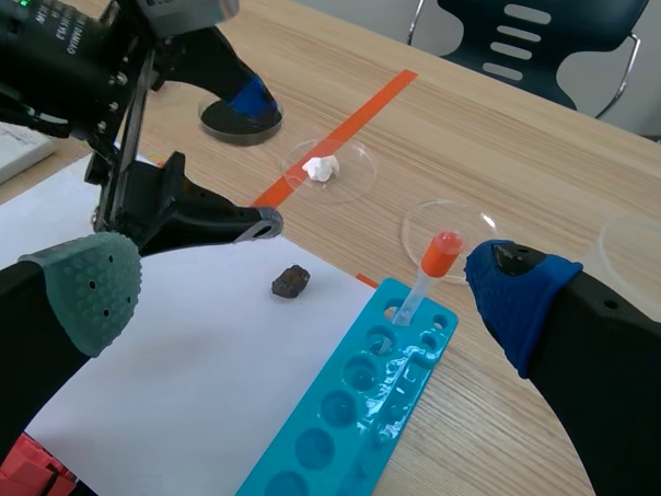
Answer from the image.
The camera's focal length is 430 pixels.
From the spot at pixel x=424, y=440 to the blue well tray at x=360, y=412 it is 3.3 inches.
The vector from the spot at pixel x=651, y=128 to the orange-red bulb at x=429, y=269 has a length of 83.3 inches.
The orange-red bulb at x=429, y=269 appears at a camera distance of 7.5 inches.
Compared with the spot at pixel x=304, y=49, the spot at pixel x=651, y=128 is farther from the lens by 46.5 inches.
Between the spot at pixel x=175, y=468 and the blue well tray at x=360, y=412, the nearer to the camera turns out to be the blue well tray at x=360, y=412.
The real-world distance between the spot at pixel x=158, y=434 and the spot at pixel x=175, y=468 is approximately 0.9 inches.
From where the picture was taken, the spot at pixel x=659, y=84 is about 62.8 inches away.
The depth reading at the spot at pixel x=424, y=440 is 10.9 inches.
